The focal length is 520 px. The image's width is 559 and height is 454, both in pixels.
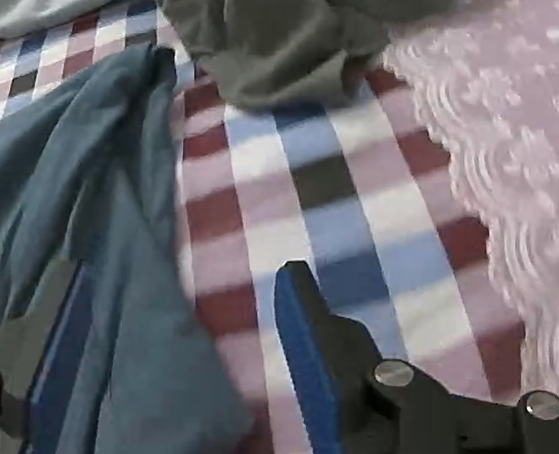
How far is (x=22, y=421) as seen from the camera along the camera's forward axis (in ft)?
0.23

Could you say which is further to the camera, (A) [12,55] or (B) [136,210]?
(A) [12,55]

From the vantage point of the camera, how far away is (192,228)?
228 mm

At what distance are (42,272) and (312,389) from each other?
0.17 m

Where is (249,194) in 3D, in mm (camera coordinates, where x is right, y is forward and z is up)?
(-13, 231, 14)

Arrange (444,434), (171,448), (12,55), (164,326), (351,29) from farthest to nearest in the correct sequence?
(12,55) > (351,29) > (164,326) > (171,448) > (444,434)

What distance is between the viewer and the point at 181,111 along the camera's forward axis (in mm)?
288

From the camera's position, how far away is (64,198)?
0.753ft

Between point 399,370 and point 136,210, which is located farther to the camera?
point 136,210

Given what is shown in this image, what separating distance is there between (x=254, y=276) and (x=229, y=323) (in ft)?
0.07

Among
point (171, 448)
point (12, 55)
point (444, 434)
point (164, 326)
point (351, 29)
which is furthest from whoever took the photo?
point (12, 55)

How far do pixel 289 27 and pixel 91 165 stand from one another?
0.428 feet

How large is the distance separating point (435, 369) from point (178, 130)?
18.3cm

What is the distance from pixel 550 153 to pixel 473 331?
86 millimetres

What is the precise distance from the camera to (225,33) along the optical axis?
0.30 m

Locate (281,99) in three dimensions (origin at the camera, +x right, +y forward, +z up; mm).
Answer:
(1, 253, 62)

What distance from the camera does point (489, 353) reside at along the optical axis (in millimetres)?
172

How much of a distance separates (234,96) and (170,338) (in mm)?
137

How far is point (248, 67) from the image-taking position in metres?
0.29

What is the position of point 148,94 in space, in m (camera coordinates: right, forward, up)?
(-0.073, 0.280, 0.074)

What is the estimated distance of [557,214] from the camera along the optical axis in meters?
0.19

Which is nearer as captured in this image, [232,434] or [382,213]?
[232,434]

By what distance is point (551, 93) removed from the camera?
0.22 meters
